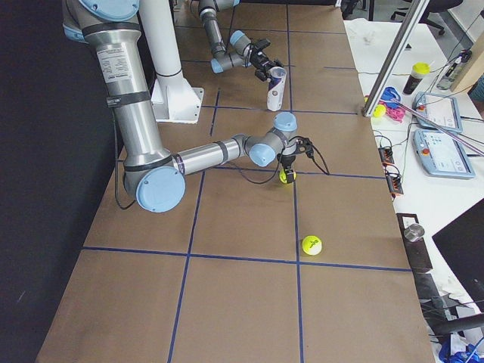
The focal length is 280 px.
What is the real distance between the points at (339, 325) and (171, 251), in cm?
62.1
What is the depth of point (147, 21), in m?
1.078
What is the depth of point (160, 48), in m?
1.164
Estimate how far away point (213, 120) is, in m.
1.422
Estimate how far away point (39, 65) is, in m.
0.847
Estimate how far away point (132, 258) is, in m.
1.013
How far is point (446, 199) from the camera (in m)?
1.273
